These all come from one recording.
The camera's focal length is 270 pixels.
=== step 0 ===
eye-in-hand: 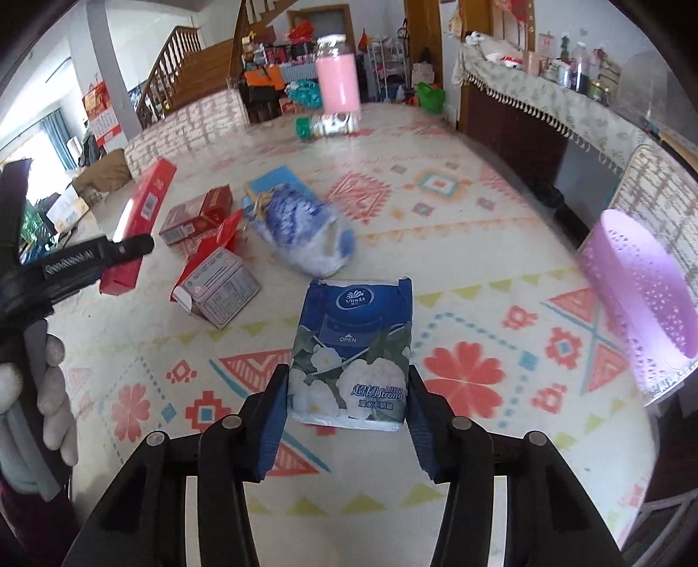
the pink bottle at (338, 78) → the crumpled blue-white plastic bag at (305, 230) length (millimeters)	367
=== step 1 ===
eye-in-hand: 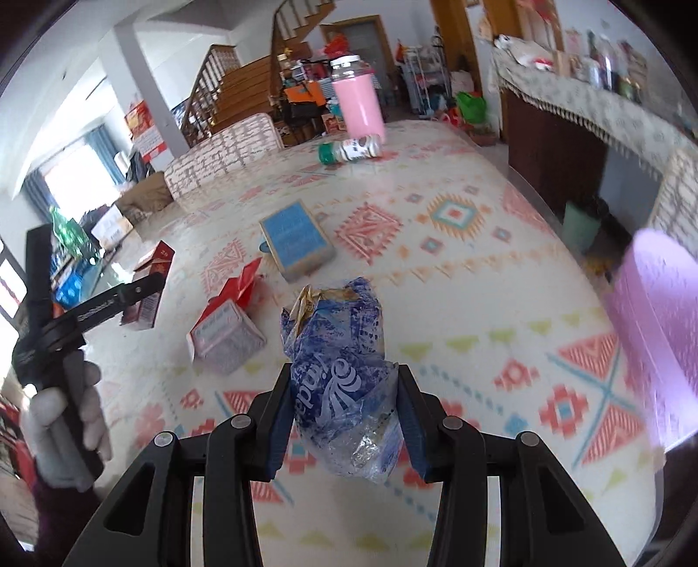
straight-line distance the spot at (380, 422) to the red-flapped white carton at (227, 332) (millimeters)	134
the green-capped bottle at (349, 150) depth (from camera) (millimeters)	384
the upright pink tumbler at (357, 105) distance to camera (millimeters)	367
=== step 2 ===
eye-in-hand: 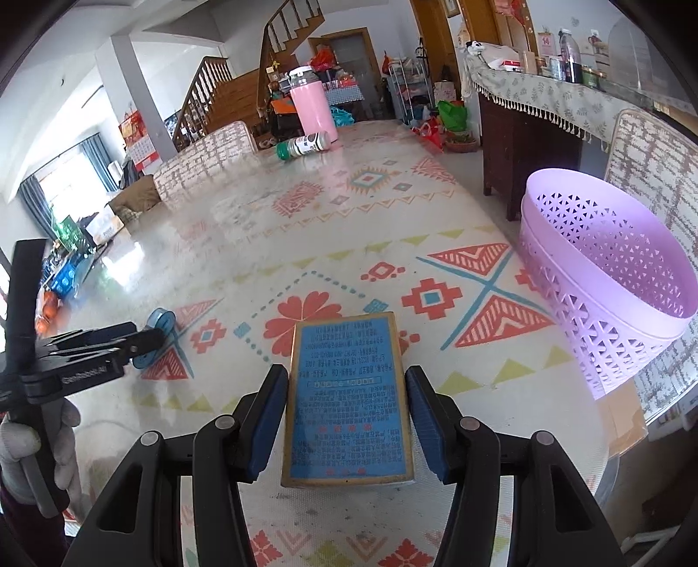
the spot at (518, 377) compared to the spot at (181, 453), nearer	spot at (181, 453)
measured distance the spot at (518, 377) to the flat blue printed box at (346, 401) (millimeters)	87
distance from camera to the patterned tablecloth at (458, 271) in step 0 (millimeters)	190
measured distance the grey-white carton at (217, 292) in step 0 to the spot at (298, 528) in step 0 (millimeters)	155
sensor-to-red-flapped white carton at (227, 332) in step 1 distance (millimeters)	185
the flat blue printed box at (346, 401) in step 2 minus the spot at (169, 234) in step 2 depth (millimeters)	-304
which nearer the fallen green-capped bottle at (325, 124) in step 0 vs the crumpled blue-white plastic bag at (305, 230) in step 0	crumpled blue-white plastic bag
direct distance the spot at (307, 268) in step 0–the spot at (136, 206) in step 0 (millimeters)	168
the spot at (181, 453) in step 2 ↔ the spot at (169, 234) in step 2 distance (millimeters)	475
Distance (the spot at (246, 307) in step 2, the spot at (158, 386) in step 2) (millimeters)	101
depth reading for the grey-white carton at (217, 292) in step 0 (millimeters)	167
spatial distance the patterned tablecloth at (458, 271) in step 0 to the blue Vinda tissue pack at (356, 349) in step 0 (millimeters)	122
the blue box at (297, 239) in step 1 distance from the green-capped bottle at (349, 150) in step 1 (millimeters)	234
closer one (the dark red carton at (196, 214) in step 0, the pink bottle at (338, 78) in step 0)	dark red carton
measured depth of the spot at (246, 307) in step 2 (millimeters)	201
